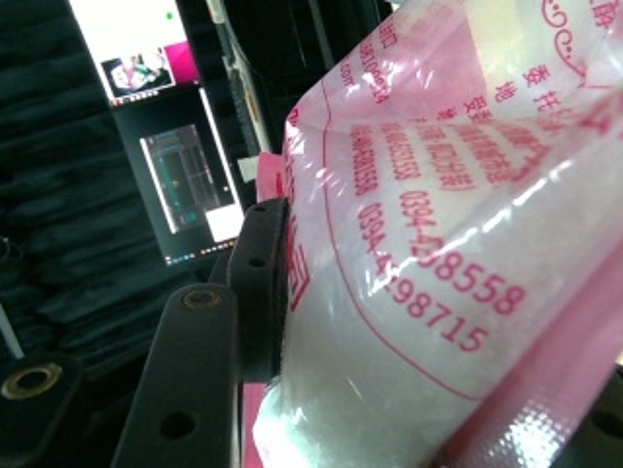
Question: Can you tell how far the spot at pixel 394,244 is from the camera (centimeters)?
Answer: 6.6 centimeters

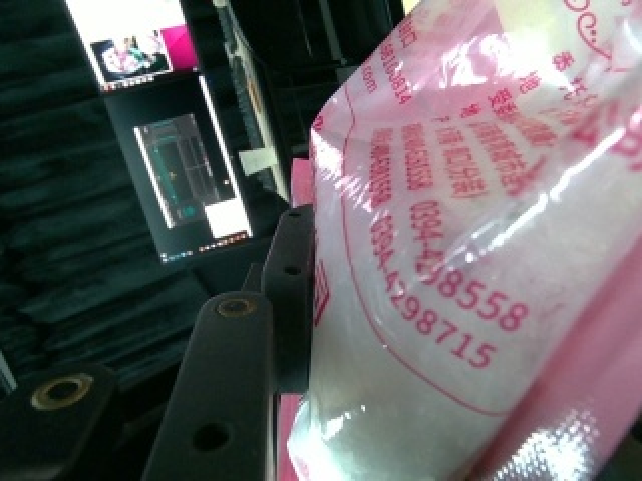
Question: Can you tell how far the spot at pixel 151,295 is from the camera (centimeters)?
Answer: 254.3 centimeters

